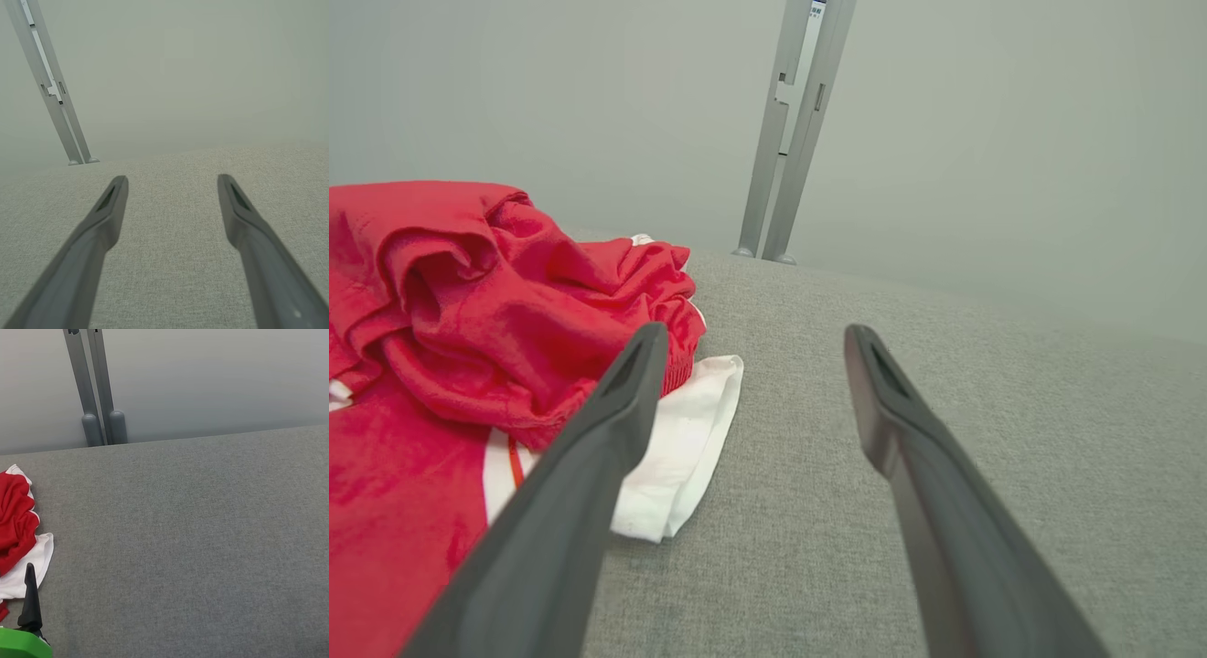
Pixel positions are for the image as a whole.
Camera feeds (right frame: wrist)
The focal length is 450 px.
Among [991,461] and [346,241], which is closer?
[346,241]

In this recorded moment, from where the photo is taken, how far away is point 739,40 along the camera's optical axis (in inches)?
21.86

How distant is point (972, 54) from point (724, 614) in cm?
69.0

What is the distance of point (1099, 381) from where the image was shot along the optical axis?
36.8cm

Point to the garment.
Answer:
(386, 365)

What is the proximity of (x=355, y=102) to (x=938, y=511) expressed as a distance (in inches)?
32.70

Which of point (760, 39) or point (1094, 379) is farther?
point (760, 39)

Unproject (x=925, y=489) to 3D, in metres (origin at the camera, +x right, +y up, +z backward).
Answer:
(0.024, -0.025, -0.070)

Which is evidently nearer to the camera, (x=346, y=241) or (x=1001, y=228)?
(x=346, y=241)

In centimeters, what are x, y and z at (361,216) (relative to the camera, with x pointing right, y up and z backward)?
(-15.1, 4.2, -15.2)

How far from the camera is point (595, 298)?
0.814ft

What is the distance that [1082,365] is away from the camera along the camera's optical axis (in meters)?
0.39

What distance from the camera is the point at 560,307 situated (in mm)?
192

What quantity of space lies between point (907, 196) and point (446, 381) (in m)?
0.67

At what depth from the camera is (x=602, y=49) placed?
54.6 centimetres

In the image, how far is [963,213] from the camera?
2.350 ft

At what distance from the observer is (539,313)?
0.18m

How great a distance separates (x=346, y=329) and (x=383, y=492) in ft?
0.23
